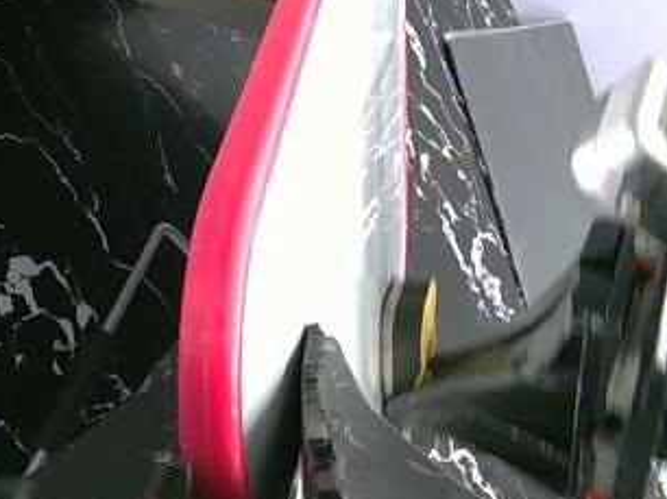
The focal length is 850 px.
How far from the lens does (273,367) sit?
0.12 m

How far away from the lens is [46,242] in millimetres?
310

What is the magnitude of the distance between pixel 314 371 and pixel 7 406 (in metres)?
0.20

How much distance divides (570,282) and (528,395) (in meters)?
0.04

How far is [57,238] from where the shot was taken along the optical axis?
1.029ft

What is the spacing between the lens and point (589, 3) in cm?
78.8

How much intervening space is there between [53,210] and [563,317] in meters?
0.19

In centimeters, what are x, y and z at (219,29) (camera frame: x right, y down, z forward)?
(-5.7, -11.0, 42.0)

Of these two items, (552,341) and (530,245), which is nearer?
(552,341)

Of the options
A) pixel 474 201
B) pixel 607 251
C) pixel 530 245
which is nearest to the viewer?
pixel 607 251

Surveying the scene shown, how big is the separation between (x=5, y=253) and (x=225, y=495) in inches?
8.87

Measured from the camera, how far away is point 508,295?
0.62m

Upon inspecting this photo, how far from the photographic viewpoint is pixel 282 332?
12.3 cm

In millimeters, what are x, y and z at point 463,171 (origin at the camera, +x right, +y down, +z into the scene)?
(90, -55, 603)

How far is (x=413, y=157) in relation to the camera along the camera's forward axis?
1.798ft

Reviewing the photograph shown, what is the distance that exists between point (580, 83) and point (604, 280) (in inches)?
22.00

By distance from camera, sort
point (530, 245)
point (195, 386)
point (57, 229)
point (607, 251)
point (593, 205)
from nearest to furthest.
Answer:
point (195, 386), point (607, 251), point (57, 229), point (530, 245), point (593, 205)

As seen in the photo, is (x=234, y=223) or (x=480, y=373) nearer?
(x=234, y=223)

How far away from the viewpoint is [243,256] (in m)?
0.10

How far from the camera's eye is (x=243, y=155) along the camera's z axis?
107 millimetres

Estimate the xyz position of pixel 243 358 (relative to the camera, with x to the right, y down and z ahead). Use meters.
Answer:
(-0.010, 0.012, 0.096)

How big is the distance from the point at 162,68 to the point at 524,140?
1.256 feet
